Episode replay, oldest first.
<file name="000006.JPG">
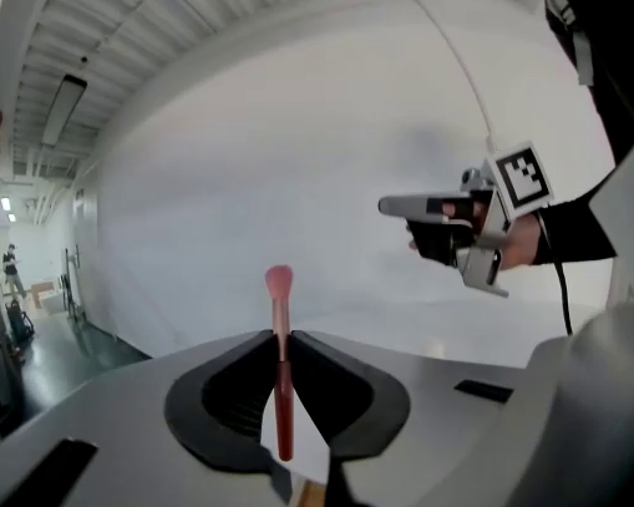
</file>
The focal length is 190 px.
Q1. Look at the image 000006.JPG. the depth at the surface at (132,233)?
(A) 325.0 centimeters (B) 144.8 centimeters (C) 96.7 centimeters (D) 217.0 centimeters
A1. C

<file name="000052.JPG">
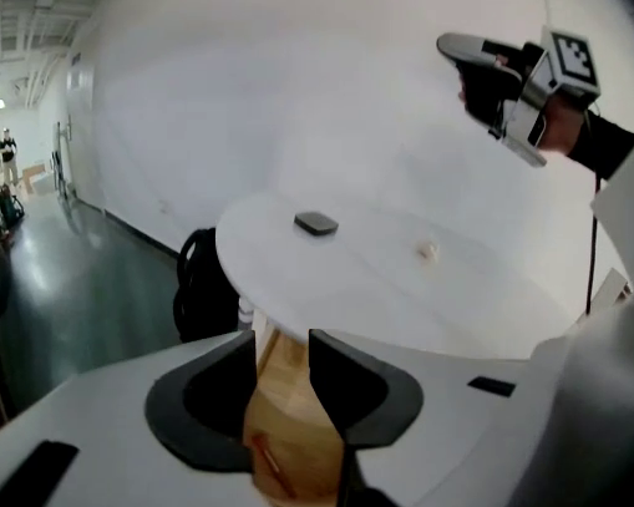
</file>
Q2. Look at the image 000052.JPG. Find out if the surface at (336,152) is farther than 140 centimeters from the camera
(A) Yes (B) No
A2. B

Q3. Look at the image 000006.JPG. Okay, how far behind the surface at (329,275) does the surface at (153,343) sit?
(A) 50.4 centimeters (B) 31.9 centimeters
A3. B

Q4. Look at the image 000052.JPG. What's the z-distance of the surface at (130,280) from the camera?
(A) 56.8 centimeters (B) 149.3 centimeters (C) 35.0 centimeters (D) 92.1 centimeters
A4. D

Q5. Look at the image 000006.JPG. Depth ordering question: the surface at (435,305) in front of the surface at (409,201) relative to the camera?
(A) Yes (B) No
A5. B

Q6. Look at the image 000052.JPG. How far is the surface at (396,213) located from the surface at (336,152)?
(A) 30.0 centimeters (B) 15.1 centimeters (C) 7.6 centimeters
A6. A

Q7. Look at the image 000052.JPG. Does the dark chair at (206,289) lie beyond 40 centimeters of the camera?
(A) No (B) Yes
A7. B

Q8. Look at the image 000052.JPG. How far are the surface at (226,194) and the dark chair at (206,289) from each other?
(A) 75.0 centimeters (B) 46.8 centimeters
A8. B

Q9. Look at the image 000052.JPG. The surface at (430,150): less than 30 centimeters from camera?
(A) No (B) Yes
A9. A

